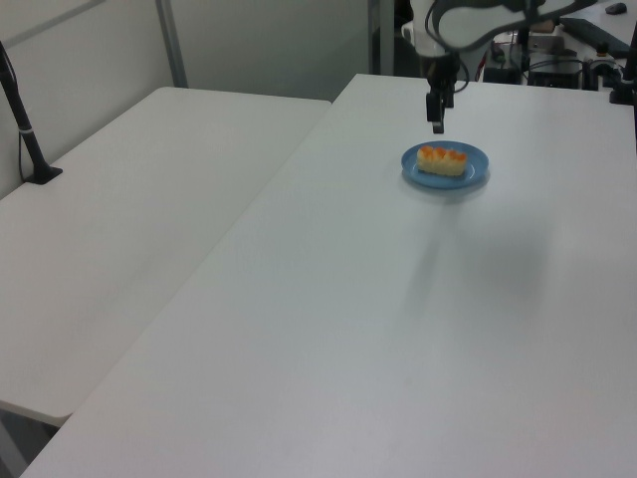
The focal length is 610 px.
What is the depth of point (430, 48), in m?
1.105
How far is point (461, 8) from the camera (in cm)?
94.0
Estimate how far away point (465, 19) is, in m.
0.943
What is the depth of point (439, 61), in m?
1.126
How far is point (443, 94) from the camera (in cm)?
118.3
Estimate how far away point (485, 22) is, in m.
0.939
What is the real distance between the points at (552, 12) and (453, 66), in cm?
26.0
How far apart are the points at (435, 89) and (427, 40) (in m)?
0.104
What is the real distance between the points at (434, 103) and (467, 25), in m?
0.222
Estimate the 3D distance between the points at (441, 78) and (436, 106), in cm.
5.2
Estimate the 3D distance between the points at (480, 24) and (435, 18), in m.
0.078
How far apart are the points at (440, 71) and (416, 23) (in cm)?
10.2
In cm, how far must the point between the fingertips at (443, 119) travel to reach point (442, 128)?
5.2
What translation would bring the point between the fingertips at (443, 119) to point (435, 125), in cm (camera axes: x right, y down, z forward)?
-2.6, 2.4, -5.0
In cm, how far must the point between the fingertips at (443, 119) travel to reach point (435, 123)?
6.1
